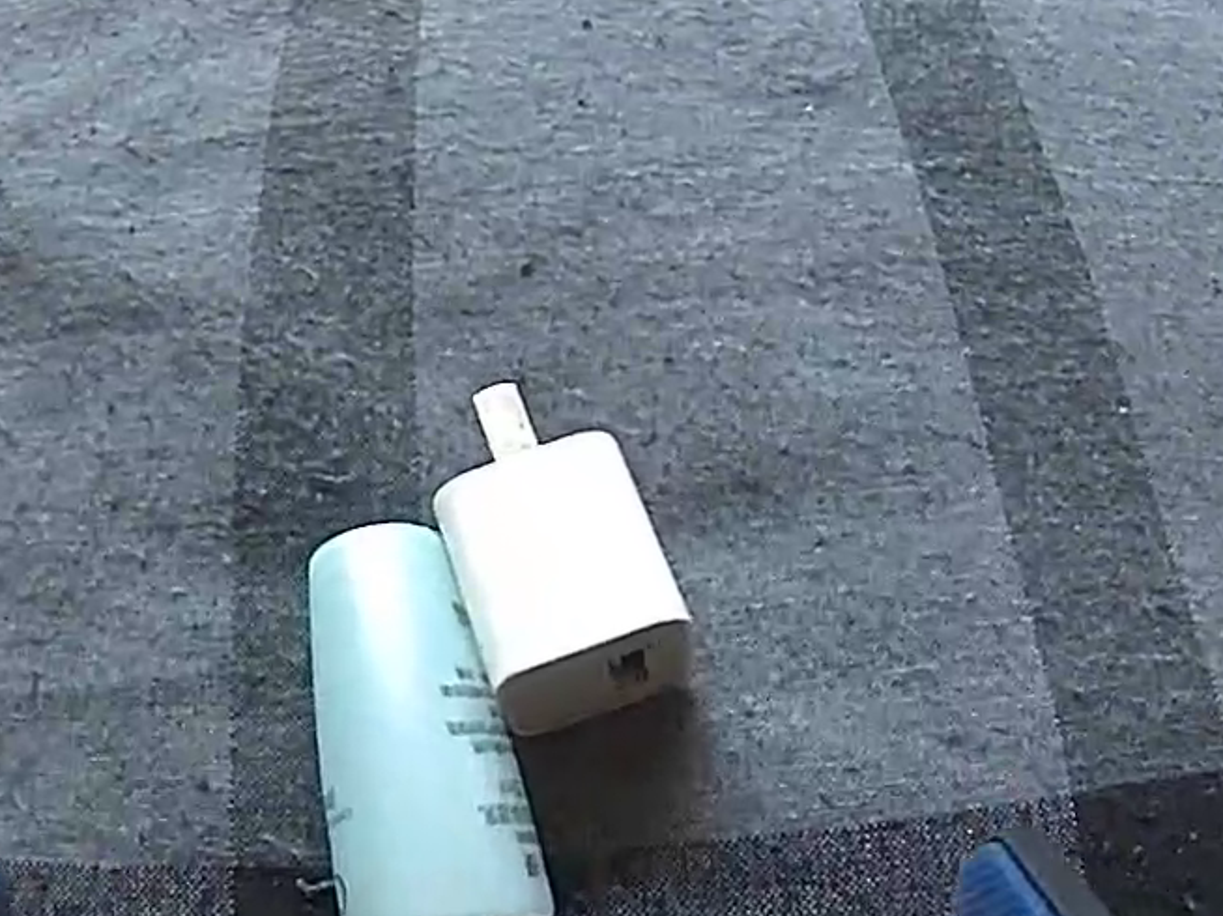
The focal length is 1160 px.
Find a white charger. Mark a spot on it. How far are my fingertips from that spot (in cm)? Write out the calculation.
Where the fingertips would meet: pixel (500, 827), depth ~ 12.9 cm
White charger: pixel (563, 604), depth ~ 13.9 cm
Ahead = object depth - fingertip depth = 13.9 - 12.9 = 1.0 cm
Right of the fingertips ~ 0.8 cm
Down from the fingertips ~ -2.5 cm
Total distance = sqrt(ahead**2 + right**2 + down**2) = sqrt(1.0**2 + 0.8**2 + (-2.5)**2) = 2.8 cm
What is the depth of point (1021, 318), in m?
0.175
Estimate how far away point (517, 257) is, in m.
0.187
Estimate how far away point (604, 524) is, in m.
0.143
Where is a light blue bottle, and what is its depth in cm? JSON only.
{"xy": [447, 858], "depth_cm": 13.0}
